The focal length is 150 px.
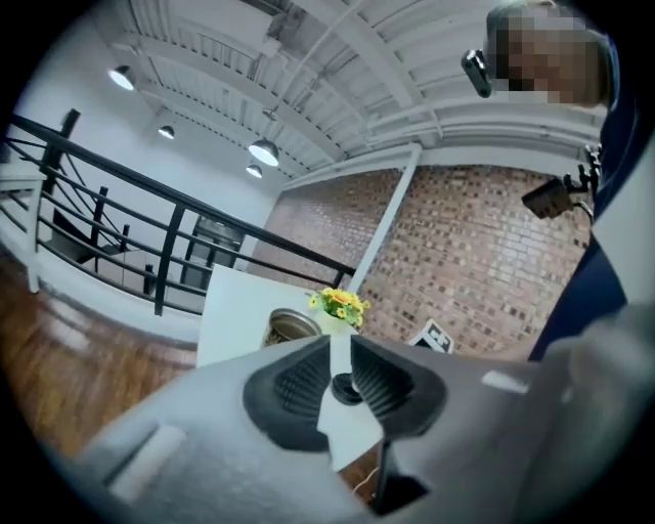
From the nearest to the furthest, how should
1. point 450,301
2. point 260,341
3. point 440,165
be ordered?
point 260,341
point 450,301
point 440,165

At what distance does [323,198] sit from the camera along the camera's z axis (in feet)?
8.823

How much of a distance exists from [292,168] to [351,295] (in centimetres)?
439.6

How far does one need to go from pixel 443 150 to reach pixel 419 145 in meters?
0.273

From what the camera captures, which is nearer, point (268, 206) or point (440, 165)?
point (440, 165)

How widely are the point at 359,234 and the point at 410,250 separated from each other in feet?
2.155

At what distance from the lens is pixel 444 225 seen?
3.501 feet

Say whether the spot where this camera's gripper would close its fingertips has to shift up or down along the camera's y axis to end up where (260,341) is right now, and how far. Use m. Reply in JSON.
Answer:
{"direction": "down", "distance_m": 0.157}

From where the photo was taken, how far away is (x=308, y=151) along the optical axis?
10.299 feet

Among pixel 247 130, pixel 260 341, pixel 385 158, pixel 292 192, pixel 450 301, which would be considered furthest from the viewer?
pixel 292 192

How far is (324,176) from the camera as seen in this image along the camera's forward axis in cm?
295.8

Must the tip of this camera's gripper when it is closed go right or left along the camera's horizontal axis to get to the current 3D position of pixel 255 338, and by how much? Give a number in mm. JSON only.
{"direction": "left", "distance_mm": 204}

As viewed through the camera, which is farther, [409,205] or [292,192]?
[292,192]

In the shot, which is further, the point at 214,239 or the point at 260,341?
the point at 214,239

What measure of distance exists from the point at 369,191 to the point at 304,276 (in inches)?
53.17

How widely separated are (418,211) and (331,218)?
129.6cm

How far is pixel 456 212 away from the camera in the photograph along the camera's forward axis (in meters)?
1.011

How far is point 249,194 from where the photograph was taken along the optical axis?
4.622m

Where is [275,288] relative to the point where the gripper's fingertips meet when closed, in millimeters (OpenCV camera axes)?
(-289, 92, 633)

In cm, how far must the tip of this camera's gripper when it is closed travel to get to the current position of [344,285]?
159.3

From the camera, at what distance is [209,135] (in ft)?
10.530

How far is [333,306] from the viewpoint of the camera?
532 millimetres

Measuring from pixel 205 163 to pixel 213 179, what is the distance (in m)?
0.594

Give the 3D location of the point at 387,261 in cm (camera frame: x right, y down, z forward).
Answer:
(51.3, 2.1, 137.4)

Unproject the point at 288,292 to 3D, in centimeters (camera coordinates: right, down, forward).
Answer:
(-22.5, 17.1, 77.0)

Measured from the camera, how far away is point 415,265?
116.7 centimetres

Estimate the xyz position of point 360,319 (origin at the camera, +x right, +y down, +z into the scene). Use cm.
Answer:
(10.8, 22.6, 54.7)
